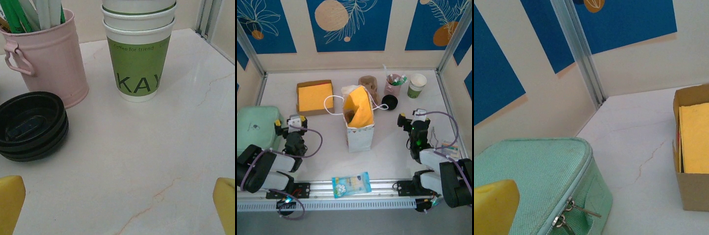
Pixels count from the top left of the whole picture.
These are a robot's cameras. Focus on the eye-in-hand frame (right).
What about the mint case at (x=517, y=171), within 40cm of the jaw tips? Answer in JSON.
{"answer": true}
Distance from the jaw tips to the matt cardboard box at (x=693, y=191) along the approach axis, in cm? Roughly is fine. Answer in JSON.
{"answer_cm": 7}
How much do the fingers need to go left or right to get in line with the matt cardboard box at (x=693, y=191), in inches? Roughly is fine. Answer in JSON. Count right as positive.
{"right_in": 3}
